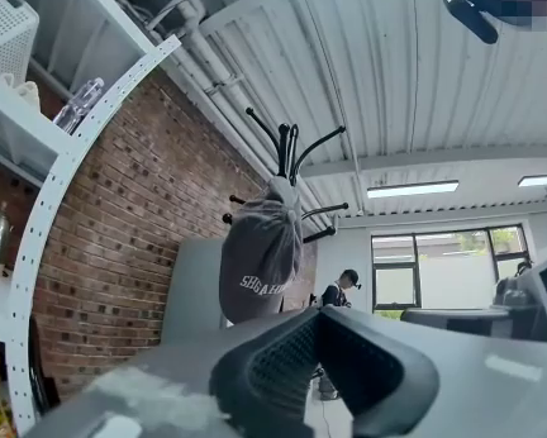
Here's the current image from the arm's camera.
Along the camera's viewing axis, point 443,114 is 1.25 metres out.
Along the camera's viewing axis, point 199,246 is 1.14 metres out.
Along the camera's viewing axis, point 269,144 is 1.70 metres out.
Along the camera's viewing axis, point 446,242 is 2.84 metres out.
